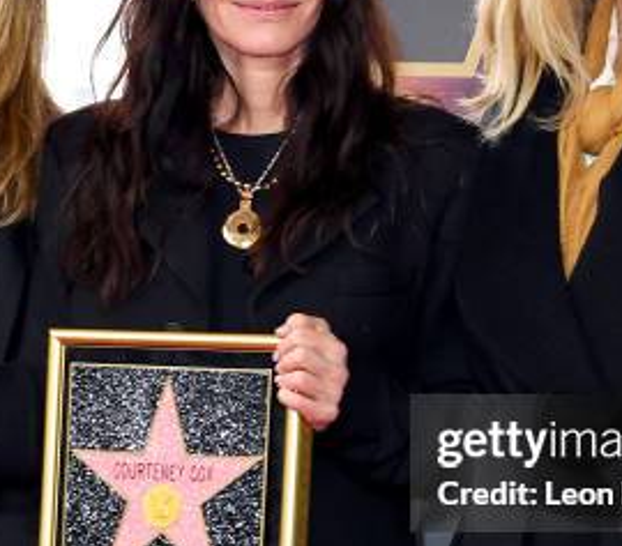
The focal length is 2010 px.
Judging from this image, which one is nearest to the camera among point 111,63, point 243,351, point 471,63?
point 243,351

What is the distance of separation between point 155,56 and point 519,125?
550 mm

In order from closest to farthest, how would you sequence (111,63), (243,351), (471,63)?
(243,351)
(471,63)
(111,63)

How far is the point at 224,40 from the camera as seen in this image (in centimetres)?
294

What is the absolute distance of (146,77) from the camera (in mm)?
2983

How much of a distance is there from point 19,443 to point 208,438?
0.32m

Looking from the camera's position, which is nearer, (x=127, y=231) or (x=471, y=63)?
(x=127, y=231)

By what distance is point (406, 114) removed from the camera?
3.00m

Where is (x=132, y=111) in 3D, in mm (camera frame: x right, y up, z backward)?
(-263, 238, -2962)

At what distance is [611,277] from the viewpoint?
2.66 m

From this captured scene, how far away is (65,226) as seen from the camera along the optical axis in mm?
2884

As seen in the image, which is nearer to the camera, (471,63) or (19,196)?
(19,196)

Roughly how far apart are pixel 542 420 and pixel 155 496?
0.52 meters

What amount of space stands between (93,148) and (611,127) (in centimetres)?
76

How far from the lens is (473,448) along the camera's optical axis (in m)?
2.74

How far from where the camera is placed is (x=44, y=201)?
295 centimetres

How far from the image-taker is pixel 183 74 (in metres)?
3.00

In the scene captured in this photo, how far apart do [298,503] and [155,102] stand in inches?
27.1

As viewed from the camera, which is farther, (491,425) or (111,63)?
(111,63)

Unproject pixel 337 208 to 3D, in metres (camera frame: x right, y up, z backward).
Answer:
(0.04, 0.09, -2.84)

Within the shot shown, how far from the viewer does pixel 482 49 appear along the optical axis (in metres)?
3.06

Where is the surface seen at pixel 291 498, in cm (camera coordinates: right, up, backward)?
(-3, -29, -260)

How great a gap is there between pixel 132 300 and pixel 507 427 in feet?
1.81
